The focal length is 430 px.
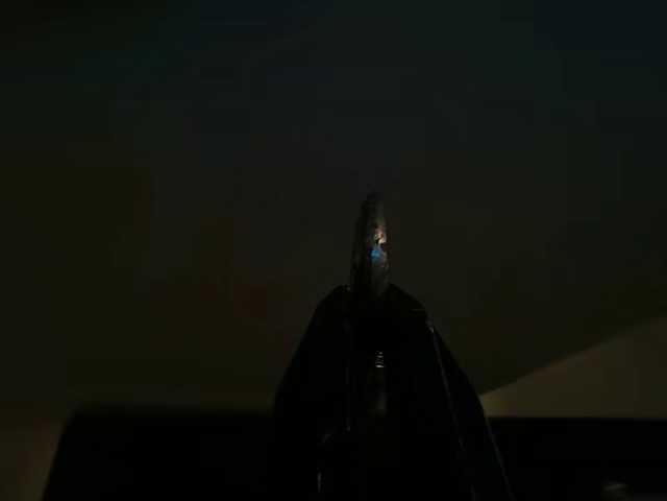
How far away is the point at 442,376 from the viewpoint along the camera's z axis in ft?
0.246

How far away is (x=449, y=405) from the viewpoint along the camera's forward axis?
0.230ft

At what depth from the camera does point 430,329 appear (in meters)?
0.085

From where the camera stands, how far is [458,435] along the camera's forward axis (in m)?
0.066
